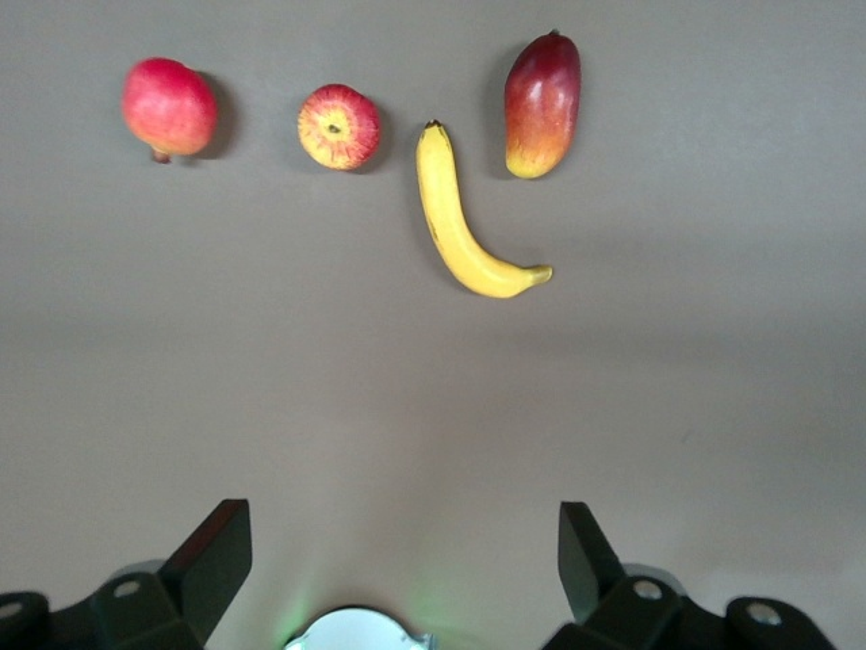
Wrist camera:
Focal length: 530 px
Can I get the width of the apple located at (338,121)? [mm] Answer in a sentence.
The apple located at (338,121) has a width of 70 millimeters.

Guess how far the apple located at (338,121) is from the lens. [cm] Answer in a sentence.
The camera sees the apple located at (338,121) at a depth of 44.9 centimeters.

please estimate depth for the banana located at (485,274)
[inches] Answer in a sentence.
The estimated depth of the banana located at (485,274) from the camera is 20.2 inches.

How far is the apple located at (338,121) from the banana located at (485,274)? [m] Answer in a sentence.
From the apple located at (338,121) to the banana located at (485,274) it is 0.192 meters.

